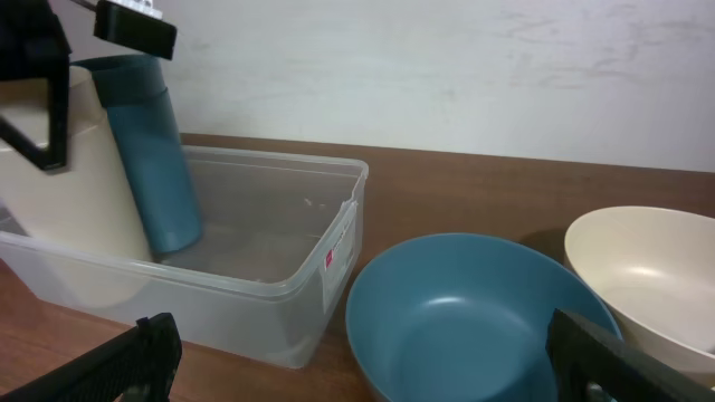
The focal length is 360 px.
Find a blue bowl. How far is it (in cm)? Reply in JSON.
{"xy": [455, 297], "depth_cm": 31.0}
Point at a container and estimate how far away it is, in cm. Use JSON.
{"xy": [249, 288], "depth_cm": 22.3}
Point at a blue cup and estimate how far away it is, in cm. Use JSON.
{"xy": [132, 91], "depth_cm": 31.2}
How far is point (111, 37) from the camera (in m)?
0.215
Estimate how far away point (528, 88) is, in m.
0.524
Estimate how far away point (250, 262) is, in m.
0.387
